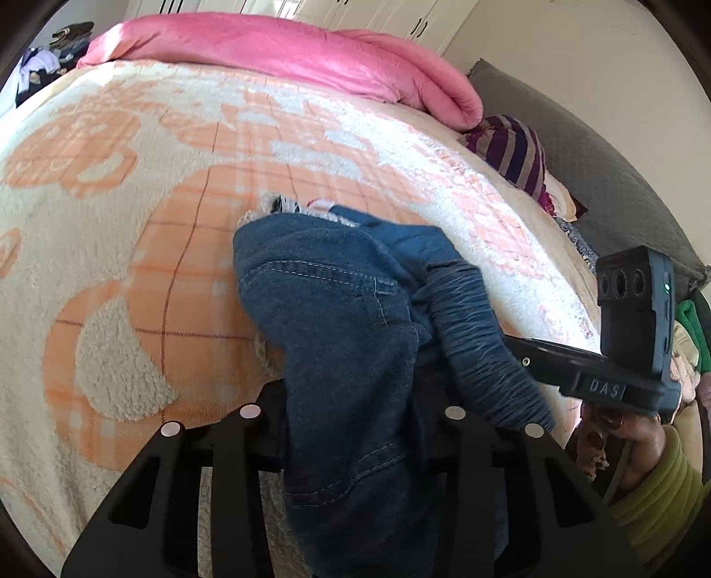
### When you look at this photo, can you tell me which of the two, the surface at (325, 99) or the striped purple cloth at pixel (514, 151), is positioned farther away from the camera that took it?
The striped purple cloth at pixel (514, 151).

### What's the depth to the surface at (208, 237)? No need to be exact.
Roughly 15 cm.

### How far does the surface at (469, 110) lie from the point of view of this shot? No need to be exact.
Roughly 99 cm.

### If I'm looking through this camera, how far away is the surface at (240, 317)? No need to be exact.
Roughly 13 cm.

